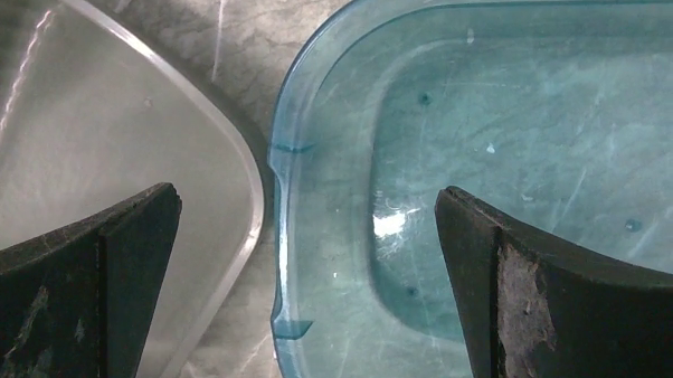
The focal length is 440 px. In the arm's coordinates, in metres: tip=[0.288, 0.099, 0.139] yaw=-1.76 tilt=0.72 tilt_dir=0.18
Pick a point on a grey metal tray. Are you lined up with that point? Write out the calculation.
Grey metal tray: pixel (75, 117)
Going straight down, the gripper lands at: (382, 123)
Gap right in the image ≈ -0.236 m
Gap up in the image ≈ -0.008 m
Image right, in the arm's axes = (cos(yaw), sin(yaw)) = (cos(-1.76), sin(-1.76)) = (-0.188, -0.982)
Image up, in the arm's axes = (-sin(yaw), cos(yaw)) = (0.982, -0.188)
Move = gap right × image right + gap up × image up = -0.236 × (-0.188, -0.982) + (-0.008) × (0.982, -0.188) = (0.037, 0.233) m
New position = tip + move = (0.288, 0.099) + (0.037, 0.233) = (0.325, 0.332) m
Length of the move = √(0.037² + 0.233²) = 0.236 m
Lined up (within 0.02 m)? 0.236 ≥ 0.02, so no
